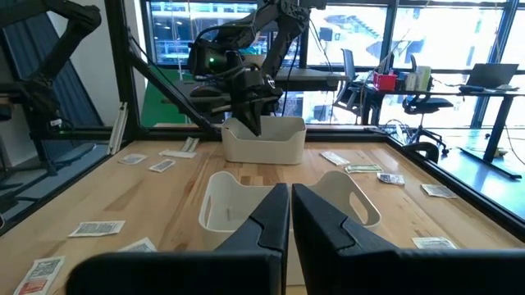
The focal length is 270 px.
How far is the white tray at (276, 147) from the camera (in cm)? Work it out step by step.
Real size ≈ 18.2 cm
Edge pixels: (223, 138), (304, 141)
Size in the image = √((304 - 223)² + (141 - 138)²) = 81 px
Distance = focal length × real size / size in the image = 270 × 18.2 / 81 = 60.7 cm
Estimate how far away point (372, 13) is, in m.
3.397
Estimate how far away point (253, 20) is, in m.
0.632
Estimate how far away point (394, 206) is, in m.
0.456
